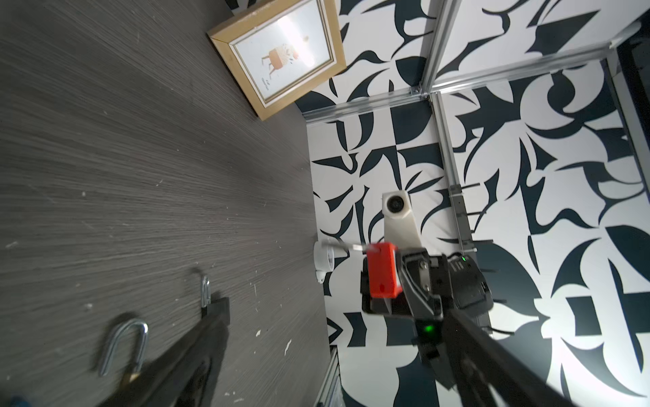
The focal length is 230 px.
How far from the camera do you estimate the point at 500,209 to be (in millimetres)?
686

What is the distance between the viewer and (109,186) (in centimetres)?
17.3

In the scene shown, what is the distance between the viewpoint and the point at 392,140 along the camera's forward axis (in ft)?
2.563

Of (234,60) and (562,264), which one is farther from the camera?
(562,264)

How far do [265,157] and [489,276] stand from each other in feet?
2.296

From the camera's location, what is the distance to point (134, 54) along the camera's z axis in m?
0.208

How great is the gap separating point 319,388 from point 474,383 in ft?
1.987

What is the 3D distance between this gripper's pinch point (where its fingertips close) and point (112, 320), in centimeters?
17.7

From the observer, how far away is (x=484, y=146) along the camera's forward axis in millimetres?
717

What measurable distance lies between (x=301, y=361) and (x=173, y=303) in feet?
1.152

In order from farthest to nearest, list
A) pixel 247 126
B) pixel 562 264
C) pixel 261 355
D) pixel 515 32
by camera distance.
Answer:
1. pixel 562 264
2. pixel 515 32
3. pixel 247 126
4. pixel 261 355

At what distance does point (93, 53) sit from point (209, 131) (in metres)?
0.124

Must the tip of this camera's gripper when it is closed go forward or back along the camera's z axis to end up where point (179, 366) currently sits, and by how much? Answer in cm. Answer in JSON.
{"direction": "back", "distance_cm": 2.1}

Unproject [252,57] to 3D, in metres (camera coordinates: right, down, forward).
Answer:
(-0.126, -0.201, 0.355)

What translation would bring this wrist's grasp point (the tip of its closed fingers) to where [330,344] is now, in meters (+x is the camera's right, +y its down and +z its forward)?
(-0.008, 0.404, 0.645)

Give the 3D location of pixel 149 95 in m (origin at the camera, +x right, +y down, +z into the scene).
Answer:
(-0.176, -0.089, 0.216)

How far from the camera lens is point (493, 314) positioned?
2.150 ft

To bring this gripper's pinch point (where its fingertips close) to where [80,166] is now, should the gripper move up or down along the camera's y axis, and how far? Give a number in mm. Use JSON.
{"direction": "up", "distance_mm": 69}

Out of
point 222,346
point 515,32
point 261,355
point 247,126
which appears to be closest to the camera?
point 222,346

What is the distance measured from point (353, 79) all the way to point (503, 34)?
39.7 centimetres

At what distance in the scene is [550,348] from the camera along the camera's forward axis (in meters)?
0.619

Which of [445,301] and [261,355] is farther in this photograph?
[261,355]

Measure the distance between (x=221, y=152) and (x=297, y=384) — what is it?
0.417 m

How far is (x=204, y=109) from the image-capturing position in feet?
0.955

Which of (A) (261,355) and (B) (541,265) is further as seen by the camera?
(B) (541,265)

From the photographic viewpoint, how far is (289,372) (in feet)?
1.339

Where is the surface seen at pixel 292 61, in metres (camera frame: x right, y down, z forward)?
(-0.070, -0.216, 0.394)
